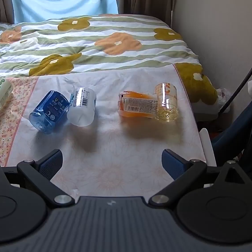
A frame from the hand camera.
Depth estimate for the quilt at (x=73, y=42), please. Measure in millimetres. 916 mm.
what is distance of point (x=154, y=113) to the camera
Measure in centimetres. 36.1 cm.
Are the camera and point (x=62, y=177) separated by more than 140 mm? Yes.
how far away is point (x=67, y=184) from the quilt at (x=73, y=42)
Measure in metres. 0.919 m.
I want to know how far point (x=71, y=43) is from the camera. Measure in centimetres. 91.2 cm.
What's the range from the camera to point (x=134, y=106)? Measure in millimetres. 355 mm.
